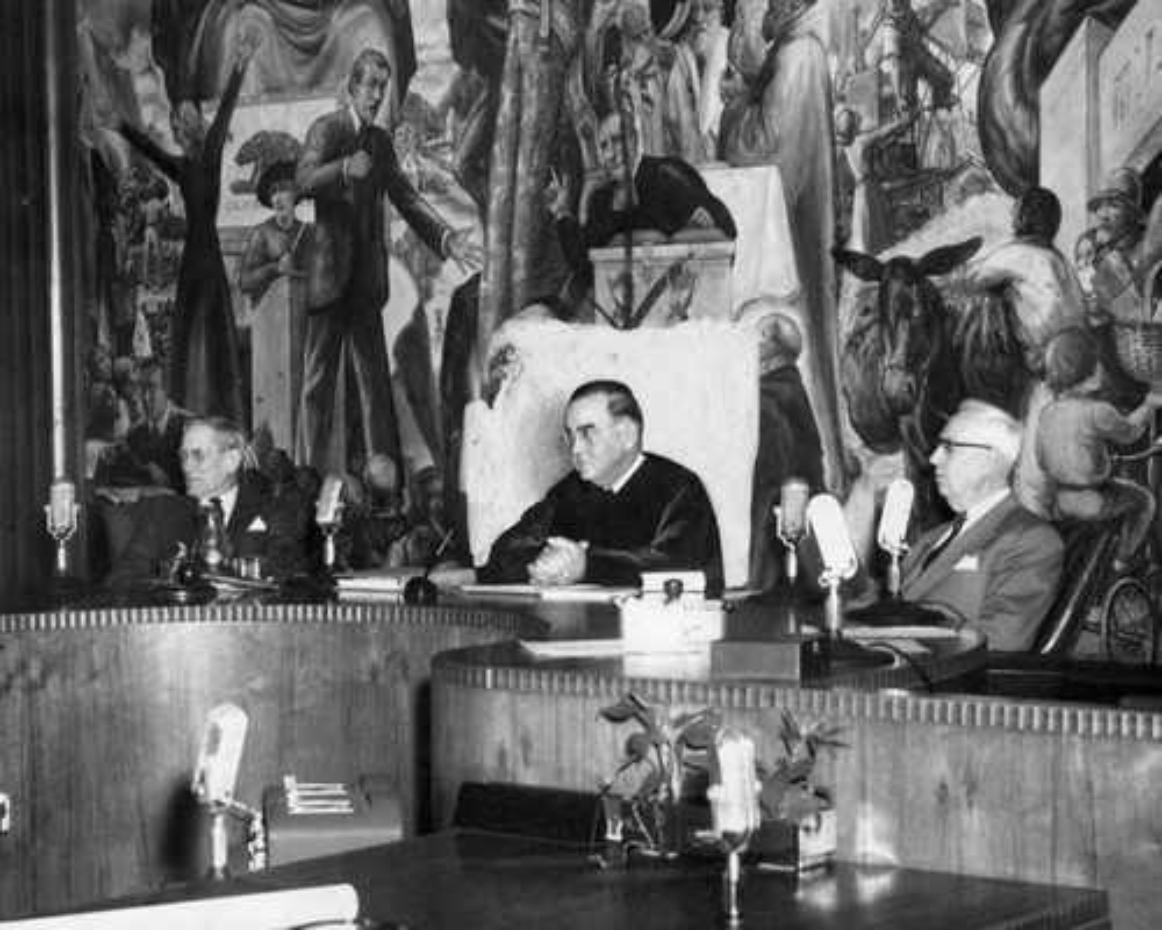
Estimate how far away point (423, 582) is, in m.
6.96
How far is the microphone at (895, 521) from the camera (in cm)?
593.0
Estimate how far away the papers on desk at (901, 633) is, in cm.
544.5
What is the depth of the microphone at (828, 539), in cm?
494.9
